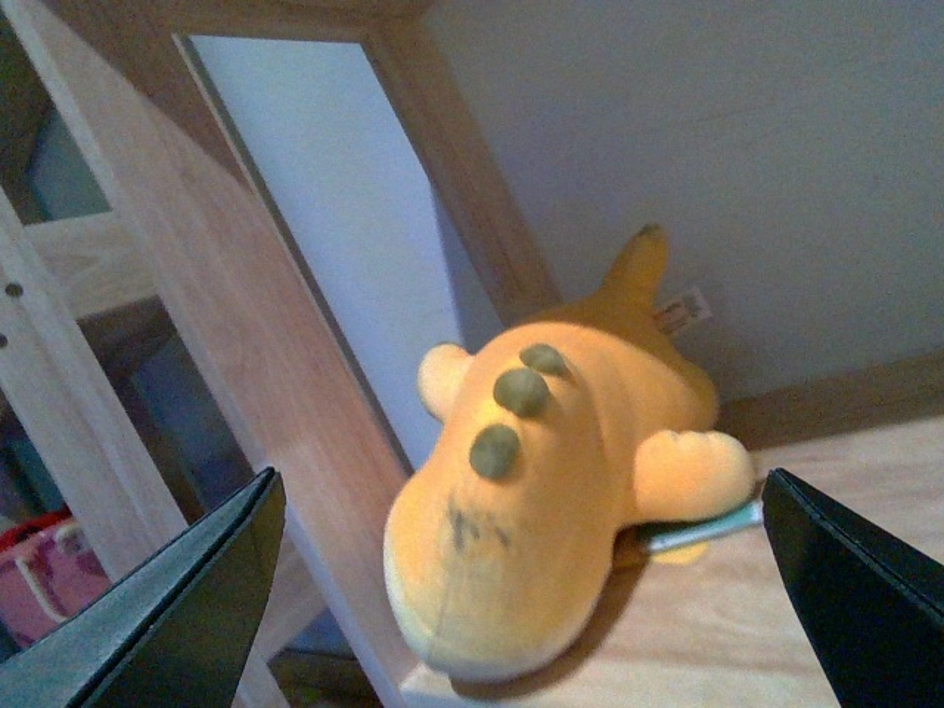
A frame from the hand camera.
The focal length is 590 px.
(1) How much further along its pointing direction must the tool tip go to reach the level of the plush toy?
Solution: ~11.9 cm
(2) Quick one: lateral offset from the jaws to the plush toy?
Solution: 3.5 cm to the right
